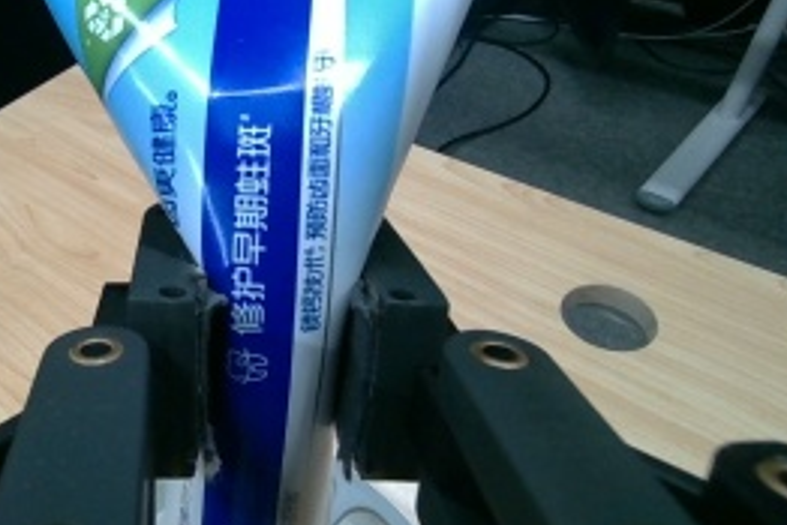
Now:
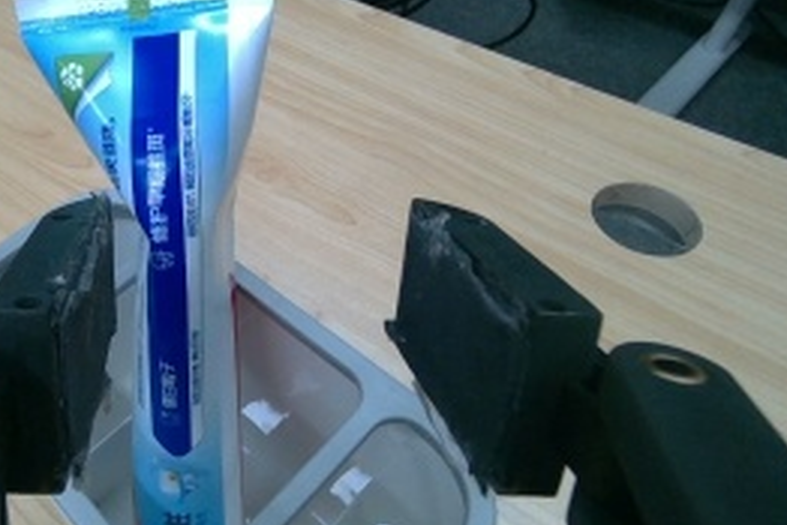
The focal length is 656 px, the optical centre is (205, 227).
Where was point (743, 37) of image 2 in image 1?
[759, 102]
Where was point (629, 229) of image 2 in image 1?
[596, 326]
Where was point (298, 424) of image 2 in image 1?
hidden
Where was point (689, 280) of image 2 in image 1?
[645, 372]
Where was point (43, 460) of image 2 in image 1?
on the gripper
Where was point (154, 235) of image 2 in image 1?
moved
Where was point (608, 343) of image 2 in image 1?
hidden
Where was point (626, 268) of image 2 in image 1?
[590, 363]
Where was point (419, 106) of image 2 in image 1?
[411, 220]
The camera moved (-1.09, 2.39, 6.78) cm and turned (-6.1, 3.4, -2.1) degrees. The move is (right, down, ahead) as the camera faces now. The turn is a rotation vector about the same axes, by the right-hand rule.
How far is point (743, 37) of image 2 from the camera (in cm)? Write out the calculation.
In image 1: (759, 102)
Lens distortion: small
With the camera's turn undone = (759, 102) rotated by (6.1, -3.4, 2.1) degrees = (713, 55)
Disparity in x = 713 - 743 = -30 px
Pixels from centre = 713 - 205 = 508 px
Depth = (focal length · move right - pixels from centre · move ahead) / disparity = (656 · (-1.09) - 508 · 6.78) / (-30) = (-715.04 - 3444.24) / (-30) = -4159.28 / (-30) = 138.6 cm
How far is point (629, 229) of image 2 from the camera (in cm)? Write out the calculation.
In image 1: (596, 326)
Lens distortion: small
With the camera's turn undone = (596, 326) rotated by (6.1, -3.4, 2.1) degrees = (539, 266)
Disparity in x = 539 - 629 = -90 px
Pixels from centre = 539 - 205 = 334 px
Depth = (focal length · move right - pixels from centre · move ahead) / disparity = (656 · (-1.09) - 334 · 6.78) / (-90) = (-715.04 - 2264.52) / (-90) = -2979.56 / (-90) = 33.1 cm
